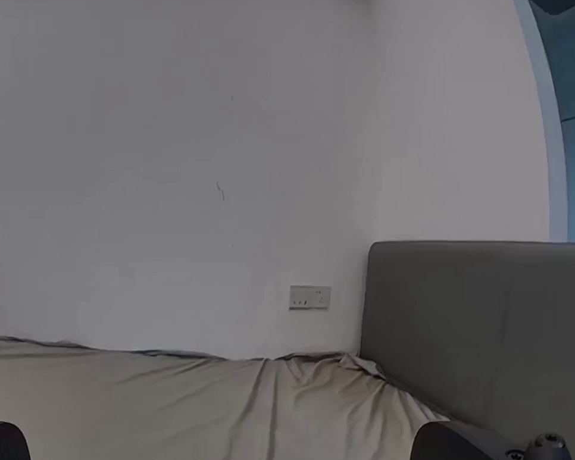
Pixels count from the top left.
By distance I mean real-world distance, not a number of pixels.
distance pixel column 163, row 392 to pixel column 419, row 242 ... 0.962 meters
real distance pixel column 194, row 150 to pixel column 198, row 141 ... 0.040 meters
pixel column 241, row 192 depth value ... 1.326 meters
